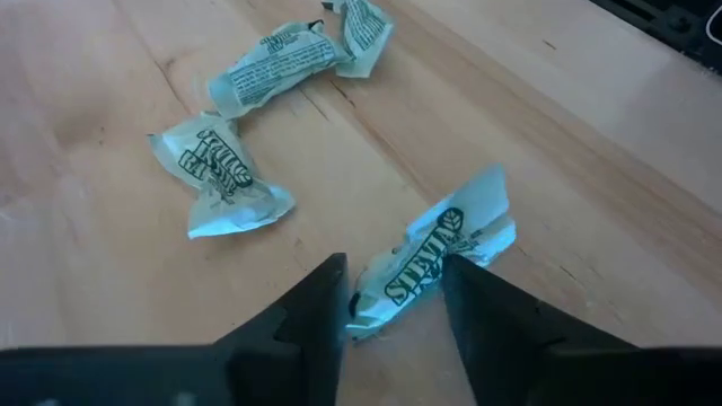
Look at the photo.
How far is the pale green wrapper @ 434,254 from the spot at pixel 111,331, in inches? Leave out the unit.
3.7
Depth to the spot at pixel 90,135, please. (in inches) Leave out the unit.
5.3
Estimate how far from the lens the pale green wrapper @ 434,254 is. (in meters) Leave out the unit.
0.103
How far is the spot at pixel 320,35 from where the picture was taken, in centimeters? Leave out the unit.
14.0
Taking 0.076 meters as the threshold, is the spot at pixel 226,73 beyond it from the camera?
Yep.
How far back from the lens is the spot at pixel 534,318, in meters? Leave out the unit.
0.067
